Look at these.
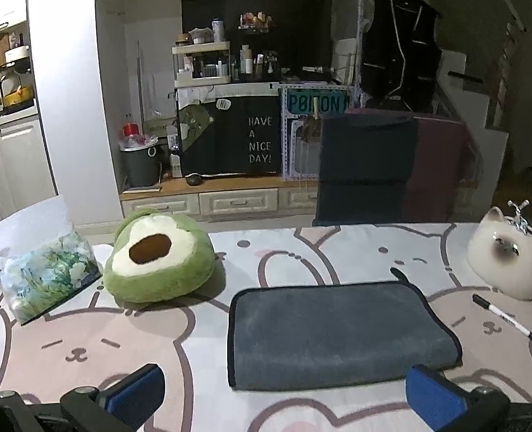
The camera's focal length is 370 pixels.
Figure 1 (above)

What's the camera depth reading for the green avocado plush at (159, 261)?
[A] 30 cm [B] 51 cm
[B]

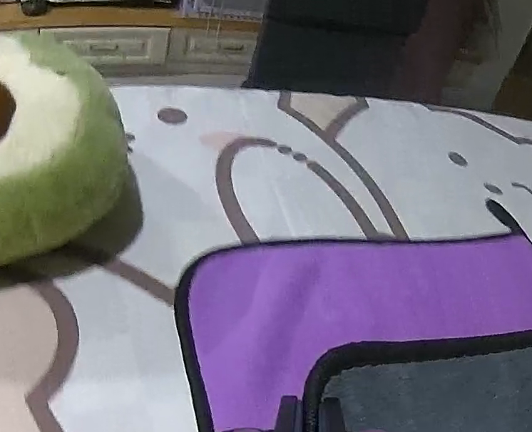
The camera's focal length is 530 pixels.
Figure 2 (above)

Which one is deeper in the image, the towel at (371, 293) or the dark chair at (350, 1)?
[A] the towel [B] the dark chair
[B]

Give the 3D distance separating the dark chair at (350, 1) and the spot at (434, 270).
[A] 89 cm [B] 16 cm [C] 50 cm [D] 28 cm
[A]

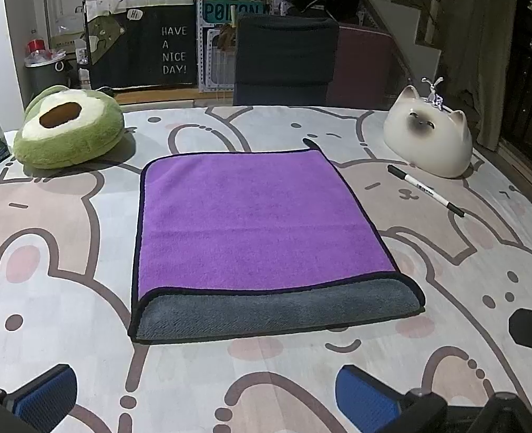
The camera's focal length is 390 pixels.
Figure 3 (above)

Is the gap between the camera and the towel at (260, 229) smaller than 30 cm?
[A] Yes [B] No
[B]

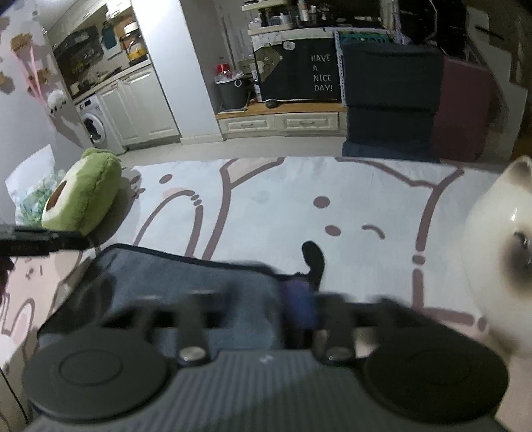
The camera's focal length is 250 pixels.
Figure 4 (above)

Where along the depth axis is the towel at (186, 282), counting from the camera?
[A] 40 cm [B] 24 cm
[B]

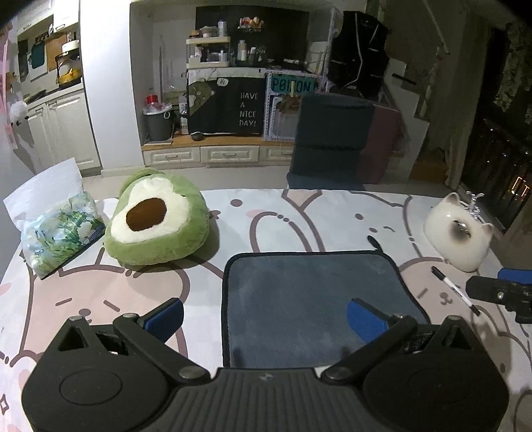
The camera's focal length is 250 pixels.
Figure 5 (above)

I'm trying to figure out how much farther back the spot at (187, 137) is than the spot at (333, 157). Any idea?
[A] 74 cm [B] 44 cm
[A]

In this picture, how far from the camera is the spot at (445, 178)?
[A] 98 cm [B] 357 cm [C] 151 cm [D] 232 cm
[D]

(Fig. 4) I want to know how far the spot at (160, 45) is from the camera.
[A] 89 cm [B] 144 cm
[B]

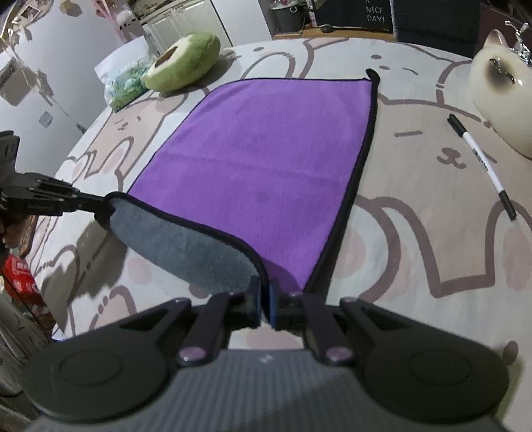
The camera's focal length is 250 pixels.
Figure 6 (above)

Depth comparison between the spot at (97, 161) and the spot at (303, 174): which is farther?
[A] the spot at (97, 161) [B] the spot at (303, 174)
[A]

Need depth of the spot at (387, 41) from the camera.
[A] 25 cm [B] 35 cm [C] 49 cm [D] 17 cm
[B]

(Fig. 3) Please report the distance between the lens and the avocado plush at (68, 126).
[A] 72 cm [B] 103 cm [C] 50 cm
[C]

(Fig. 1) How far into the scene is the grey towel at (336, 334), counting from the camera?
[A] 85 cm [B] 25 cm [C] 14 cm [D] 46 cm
[D]

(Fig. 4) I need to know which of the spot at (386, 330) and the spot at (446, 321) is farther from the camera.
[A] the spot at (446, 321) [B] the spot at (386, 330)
[A]

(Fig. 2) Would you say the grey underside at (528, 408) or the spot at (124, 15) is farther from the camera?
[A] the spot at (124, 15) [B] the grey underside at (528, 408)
[A]

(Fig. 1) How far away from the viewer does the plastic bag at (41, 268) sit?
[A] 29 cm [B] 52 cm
[B]

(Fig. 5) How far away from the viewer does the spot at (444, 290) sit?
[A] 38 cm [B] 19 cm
[A]

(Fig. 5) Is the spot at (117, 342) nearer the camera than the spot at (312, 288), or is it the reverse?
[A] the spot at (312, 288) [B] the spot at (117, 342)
[B]

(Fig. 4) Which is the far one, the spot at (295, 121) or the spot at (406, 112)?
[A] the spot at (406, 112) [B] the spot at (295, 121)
[B]

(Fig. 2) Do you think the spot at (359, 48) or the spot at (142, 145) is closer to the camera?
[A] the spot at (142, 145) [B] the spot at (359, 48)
[A]

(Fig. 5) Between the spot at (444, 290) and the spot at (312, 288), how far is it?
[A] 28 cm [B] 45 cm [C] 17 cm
[A]

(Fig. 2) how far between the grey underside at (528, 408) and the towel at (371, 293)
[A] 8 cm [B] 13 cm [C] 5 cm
[B]

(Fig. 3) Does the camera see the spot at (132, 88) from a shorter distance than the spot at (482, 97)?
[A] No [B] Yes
[B]

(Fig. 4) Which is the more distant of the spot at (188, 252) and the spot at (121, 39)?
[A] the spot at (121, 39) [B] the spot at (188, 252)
[A]

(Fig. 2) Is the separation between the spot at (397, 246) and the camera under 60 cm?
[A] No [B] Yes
[B]

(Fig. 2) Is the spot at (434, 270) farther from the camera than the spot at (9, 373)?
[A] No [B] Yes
[B]

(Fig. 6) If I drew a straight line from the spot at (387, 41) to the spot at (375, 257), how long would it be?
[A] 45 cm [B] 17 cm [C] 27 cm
[A]

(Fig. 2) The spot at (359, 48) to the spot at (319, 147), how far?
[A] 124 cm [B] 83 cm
[B]

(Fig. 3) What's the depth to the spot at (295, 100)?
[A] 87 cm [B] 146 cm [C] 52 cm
[B]

